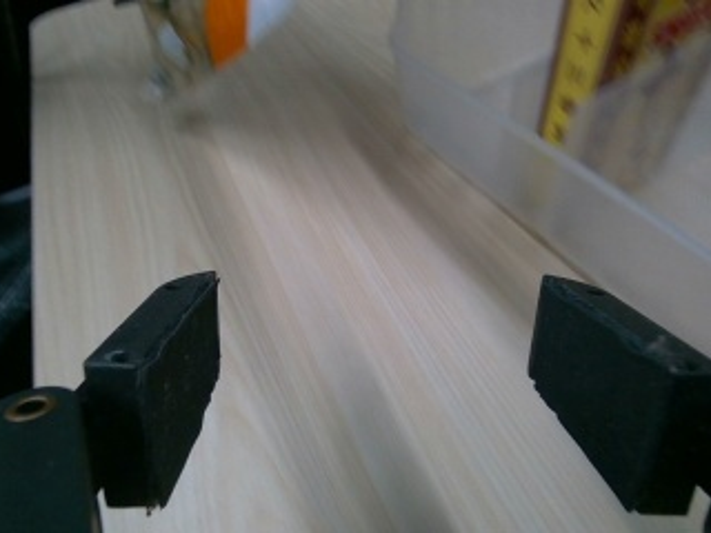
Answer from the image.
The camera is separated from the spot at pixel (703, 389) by 66 mm.
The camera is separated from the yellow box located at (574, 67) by 164 mm.
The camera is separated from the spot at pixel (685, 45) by 165 mm.
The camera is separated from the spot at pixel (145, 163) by 268 mm.
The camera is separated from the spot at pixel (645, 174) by 214 mm.
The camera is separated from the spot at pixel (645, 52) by 158 mm.
